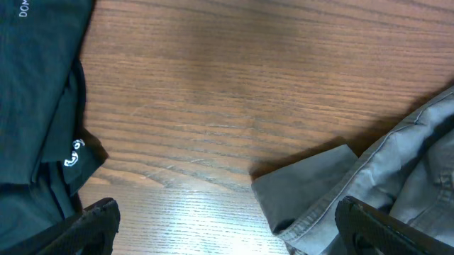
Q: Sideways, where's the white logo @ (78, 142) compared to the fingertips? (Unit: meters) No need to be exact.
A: Left: 0.15 metres
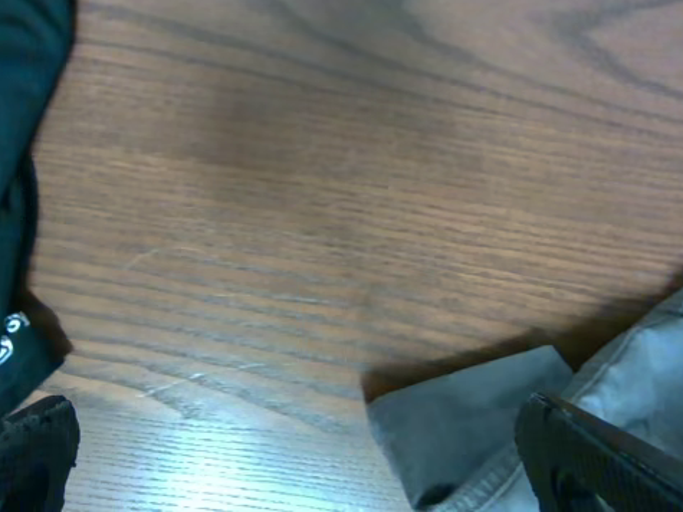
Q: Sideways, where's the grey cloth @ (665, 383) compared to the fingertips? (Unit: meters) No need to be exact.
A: Right: 0.20 metres
